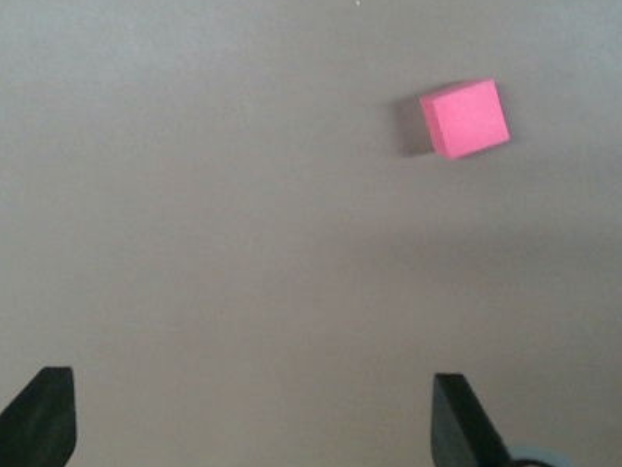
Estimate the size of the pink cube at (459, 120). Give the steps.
Physical size ≈ 6.7 cm
Endpoints: (430, 129), (500, 108)
Size in the image = √((500 − 430)² + (129 − 108)²) = 73 px
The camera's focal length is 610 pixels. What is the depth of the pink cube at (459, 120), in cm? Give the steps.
Depth = focal length × physical size / size in the image = 610 × 6.7 / 73 = 56.0 cm
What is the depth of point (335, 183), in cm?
63.4
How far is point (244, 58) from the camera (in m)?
0.615
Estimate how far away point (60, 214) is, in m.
0.642
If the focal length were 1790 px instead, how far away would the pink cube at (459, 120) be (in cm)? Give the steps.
Depth = focal length × physical size / size in the image = 1790 × 6.7 / 73 = 164.3 cm
